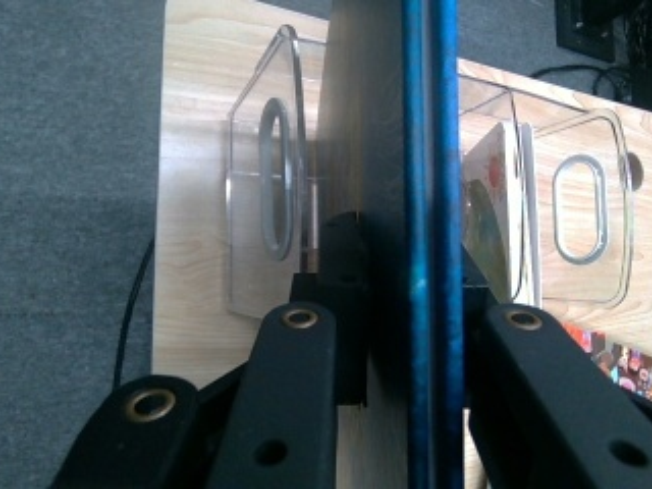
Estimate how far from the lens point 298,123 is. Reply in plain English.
Looks like 20.8 centimeters.

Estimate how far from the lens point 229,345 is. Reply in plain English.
Looks like 32.2 centimeters.

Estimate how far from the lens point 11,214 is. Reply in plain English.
Looks like 80.4 centimeters.

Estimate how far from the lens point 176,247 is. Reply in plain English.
Looks like 31.2 centimeters.

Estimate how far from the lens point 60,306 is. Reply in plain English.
Looks like 82.5 centimeters.

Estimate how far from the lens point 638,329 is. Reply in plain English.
Looks like 52.7 centimeters.

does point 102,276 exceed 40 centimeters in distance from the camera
yes

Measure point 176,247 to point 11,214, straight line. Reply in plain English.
I get 67.8 centimeters.

